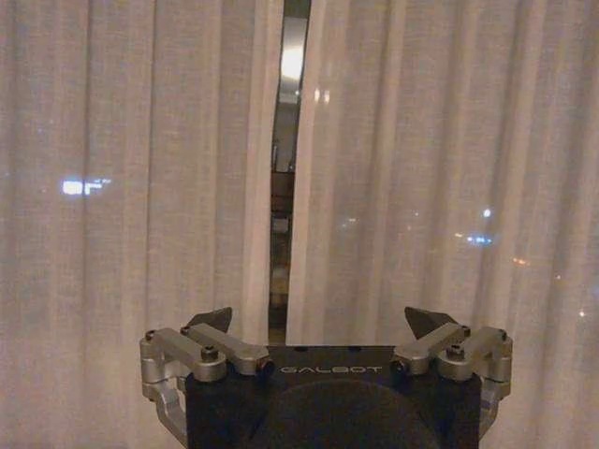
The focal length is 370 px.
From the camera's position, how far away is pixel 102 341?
69.3 centimetres

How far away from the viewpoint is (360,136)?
67.5 cm

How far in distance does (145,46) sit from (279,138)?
282 mm

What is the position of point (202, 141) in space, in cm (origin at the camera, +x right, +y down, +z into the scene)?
(-17.6, -15.7, 66.0)

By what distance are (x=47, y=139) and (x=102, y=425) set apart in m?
0.548

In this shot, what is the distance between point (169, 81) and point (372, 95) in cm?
36.3

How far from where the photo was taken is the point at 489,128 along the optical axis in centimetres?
66.4

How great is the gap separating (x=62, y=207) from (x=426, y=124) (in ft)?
2.215

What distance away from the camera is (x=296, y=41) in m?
0.645

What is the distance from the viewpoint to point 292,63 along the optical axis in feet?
2.123

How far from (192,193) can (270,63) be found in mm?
267

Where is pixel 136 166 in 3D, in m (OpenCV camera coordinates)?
(-0.293, -0.111, 0.654)

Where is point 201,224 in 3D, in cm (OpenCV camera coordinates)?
(-18.1, -1.0, 67.3)

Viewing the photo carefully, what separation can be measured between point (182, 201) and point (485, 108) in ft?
1.877

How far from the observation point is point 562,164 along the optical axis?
26.65 inches

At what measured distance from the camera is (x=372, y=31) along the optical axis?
0.654 meters

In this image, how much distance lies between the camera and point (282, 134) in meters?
0.661

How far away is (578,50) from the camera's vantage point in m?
0.655
